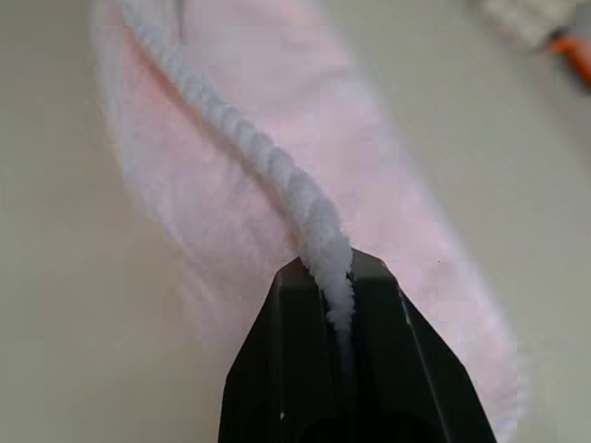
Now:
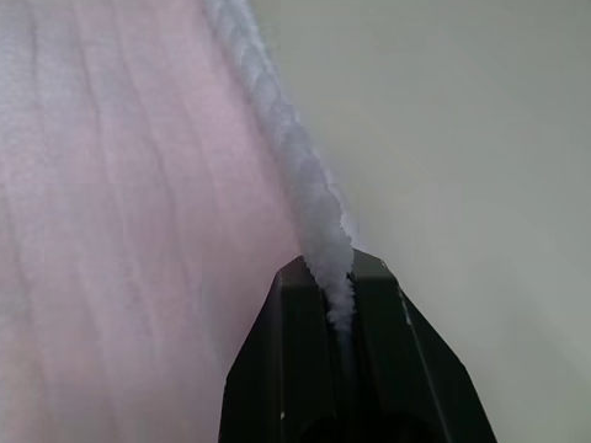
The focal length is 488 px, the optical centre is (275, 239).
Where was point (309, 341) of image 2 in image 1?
on the gripper
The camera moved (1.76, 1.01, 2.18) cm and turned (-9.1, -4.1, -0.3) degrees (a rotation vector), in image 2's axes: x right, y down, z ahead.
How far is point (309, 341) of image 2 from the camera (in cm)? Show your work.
In image 1: it moves with the camera, so can't triangulate
Depth by eye ≈ 6.4 cm
